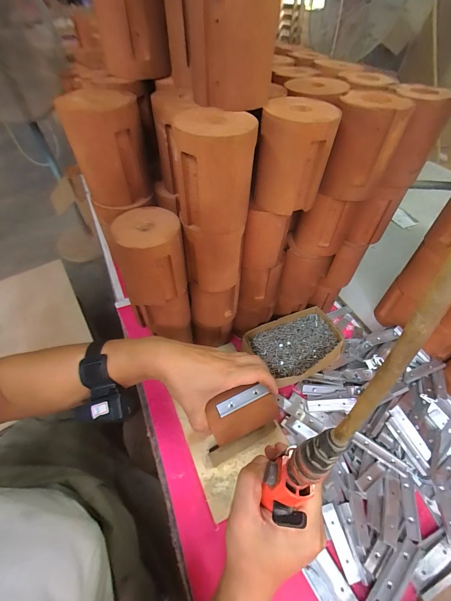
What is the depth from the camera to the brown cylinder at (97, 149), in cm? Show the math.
Opposite edges: (91, 87), (122, 211)
Real size parallel to the image plane ≈ 14.7 cm
Apparent size = √((122 − 91)² + (211 − 87)²) = 128 px
Focal length ≈ 270 px
Distance = focal length × real size ÷ apparent size = 270 × 14.7 ÷ 128 = 31.0 cm
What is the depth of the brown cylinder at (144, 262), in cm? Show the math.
Opposite edges: (149, 206), (149, 306)
Real size parallel to the image plane ≈ 12.7 cm
Apparent size = 306 − 206 = 100 px
Distance = focal length × real size ÷ apparent size = 270 × 12.7 ÷ 100 = 34.3 cm
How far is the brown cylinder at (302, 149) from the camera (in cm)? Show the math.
Opposite edges: (308, 98), (276, 215)
Real size parallel to the image plane ≈ 14.0 cm
Apparent size = √((308 − 276)² + (215 − 98)²) = 121 px
Distance = focal length × real size ÷ apparent size = 270 × 14.0 ÷ 121 = 31.2 cm
